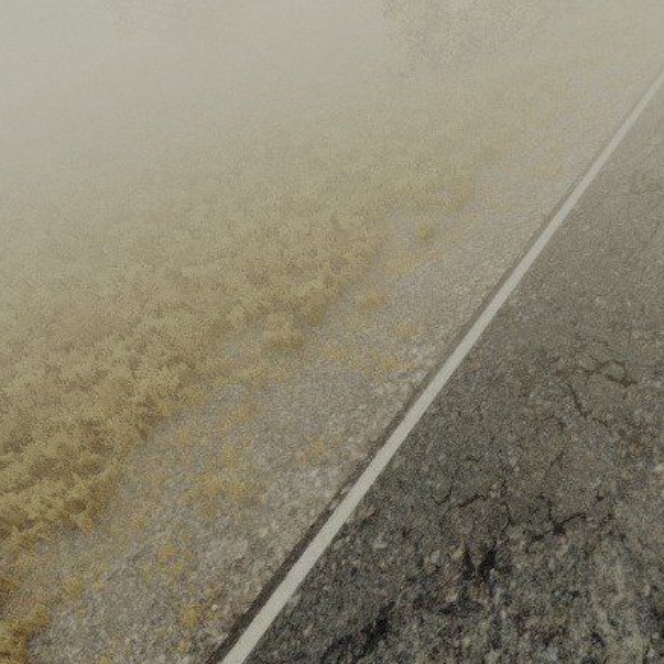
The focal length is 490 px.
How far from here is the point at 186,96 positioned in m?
23.4

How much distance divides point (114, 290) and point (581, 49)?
15100 mm

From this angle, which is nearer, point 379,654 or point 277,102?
point 379,654

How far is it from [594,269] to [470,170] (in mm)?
4019

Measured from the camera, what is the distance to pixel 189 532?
216 inches

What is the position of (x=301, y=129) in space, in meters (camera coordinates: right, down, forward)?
(-0.92, -6.19, 14.63)

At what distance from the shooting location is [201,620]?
472cm

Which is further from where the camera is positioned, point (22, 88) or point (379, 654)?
point (22, 88)

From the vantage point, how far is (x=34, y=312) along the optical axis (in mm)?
9488

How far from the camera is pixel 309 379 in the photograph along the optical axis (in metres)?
6.86

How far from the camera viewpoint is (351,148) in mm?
12060

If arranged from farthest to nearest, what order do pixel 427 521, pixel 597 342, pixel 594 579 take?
pixel 597 342 > pixel 427 521 > pixel 594 579

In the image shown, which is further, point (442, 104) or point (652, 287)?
point (442, 104)

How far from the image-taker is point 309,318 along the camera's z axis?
7.53 m

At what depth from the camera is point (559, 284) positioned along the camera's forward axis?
6.75 m

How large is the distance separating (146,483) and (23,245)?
10.2 metres

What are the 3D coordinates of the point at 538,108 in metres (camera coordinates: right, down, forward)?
(5.24, -5.69, 12.14)

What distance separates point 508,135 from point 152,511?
35.0 ft

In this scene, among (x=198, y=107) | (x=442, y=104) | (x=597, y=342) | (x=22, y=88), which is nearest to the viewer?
(x=597, y=342)

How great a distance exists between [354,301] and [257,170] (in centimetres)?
711

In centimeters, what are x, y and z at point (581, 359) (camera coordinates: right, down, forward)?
(290, 30, 565)

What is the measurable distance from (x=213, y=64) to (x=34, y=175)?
48.5 ft

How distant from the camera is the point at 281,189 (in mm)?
11647
